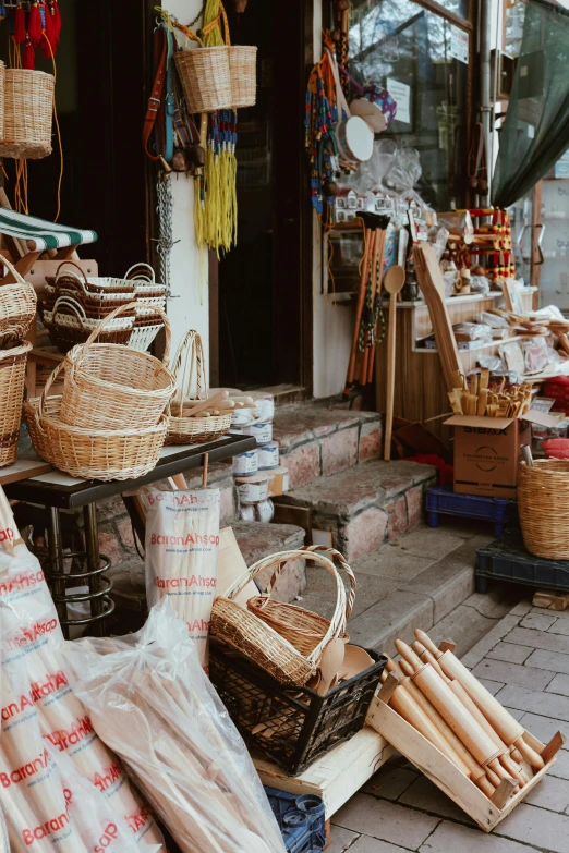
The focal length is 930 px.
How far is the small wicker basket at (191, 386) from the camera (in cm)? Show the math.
Opposite edges: (194, 329), (184, 444)
Physical span across the view ≈ 38.6 cm
Span in pixels = √((194 − 184)² + (444 − 329)²) = 115 px
Depth = focal length × physical span ÷ span in pixels = 930 × 38.6 ÷ 115 = 312.2 cm
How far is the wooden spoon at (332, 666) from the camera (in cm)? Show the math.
Opposite edges: (335, 638), (323, 695)
Physical span across the view ≈ 17.8 cm
Span in pixels = √((335 − 323)² + (695 − 638)²) = 58 px
Depth = focal length × physical span ÷ span in pixels = 930 × 17.8 ÷ 58 = 285.4 cm
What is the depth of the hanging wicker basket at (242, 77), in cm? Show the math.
Opposite edges: (242, 45), (242, 108)
Physical span across the view ≈ 33.5 cm
Span in pixels = 108 − 45 = 63 px
Depth = focal length × physical span ÷ span in pixels = 930 × 33.5 ÷ 63 = 494.5 cm
